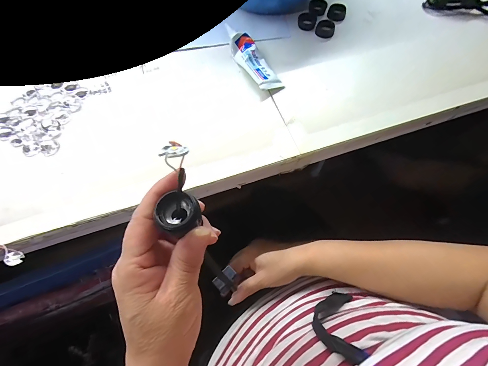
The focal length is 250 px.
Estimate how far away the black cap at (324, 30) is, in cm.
38.9
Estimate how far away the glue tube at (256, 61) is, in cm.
36.1
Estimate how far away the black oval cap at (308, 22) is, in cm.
39.7
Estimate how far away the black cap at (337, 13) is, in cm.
41.0
